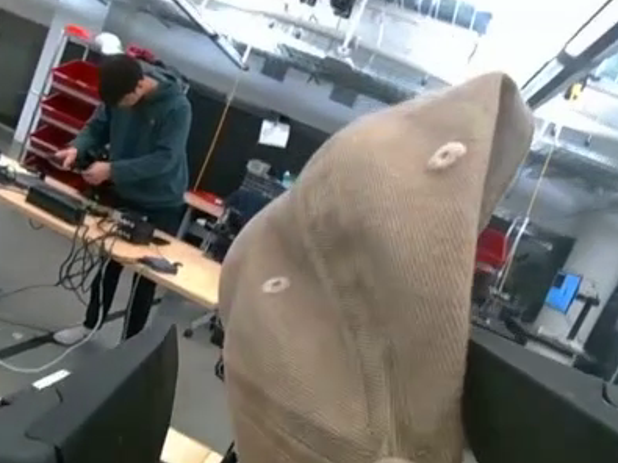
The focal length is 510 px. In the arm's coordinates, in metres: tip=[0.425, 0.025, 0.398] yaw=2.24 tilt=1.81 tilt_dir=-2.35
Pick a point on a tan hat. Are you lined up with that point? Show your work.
Tan hat: at (349, 265)
Going straight down, the gripper lands at: (315, 347)
Gap right in the picture ≈ -0.001 m
Gap up in the picture ≈ 0.000 m
Picture right, in the arm's axes = (cos(yaw), sin(yaw)) = (cos(2.24), sin(2.24)) = (-0.620, 0.784)
Picture up, in the arm's axes = (-sin(yaw), cos(yaw)) = (-0.784, -0.620)
Move = gap right × picture right + gap up × picture up = -0.001 × (-0.620, 0.784) + 0.000 × (-0.784, -0.620) = (0.001, -0.001) m
Goal = tip + move = (0.425, 0.025) + (0.001, -0.001) = (0.426, 0.024) m
Distance to move = √(0.001² + (-0.001)²) = 0.001 m
Lined up (within 0.02 m)? 0.001 < 0.02, so yes
